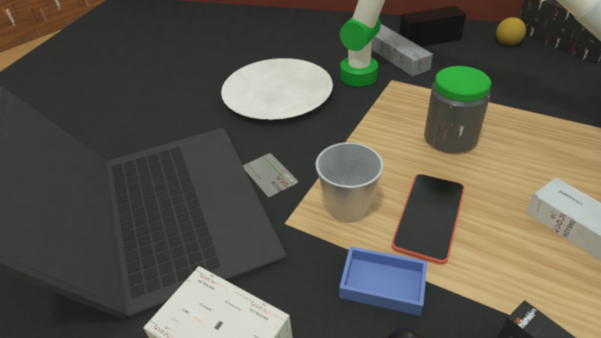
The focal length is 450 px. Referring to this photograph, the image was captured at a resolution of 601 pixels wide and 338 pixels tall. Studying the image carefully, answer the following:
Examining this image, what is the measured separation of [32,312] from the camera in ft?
1.793

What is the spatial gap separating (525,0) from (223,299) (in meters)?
0.934

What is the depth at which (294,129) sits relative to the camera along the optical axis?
0.786 m

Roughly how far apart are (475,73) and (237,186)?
39.8 cm

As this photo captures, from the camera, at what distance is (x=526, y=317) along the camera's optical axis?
436mm

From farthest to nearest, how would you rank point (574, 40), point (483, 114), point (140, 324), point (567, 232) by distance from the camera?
point (574, 40)
point (483, 114)
point (567, 232)
point (140, 324)

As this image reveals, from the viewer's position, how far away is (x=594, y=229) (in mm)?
546

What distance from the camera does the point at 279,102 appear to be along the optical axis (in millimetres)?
843

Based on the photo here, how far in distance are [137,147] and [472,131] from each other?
0.551 m

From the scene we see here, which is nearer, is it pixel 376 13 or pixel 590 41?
pixel 376 13

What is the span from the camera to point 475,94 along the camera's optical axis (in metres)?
0.640

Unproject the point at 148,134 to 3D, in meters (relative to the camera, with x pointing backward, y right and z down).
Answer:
(-0.800, -0.271, -0.063)

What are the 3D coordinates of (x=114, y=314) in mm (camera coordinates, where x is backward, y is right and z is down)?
(-514, -213, 167)

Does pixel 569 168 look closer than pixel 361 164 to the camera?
No

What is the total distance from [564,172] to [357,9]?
428 mm

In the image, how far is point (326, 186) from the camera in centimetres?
58.0

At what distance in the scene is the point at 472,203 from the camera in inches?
25.05
